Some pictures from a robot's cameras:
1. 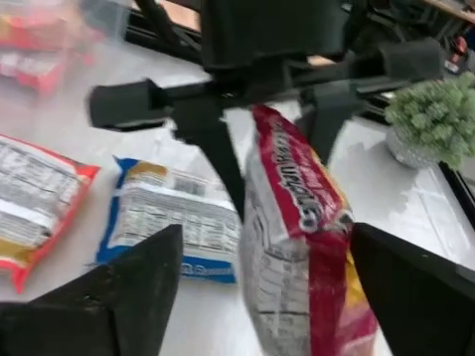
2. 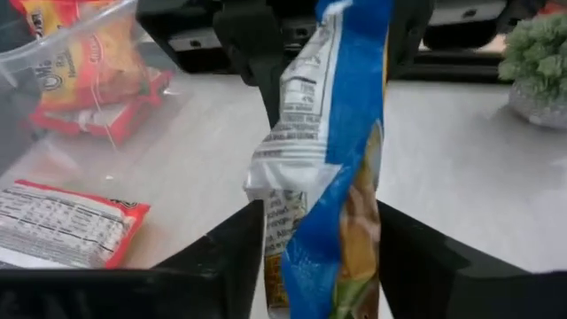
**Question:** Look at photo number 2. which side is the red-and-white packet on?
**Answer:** left

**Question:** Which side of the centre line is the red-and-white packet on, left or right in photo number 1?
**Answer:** right

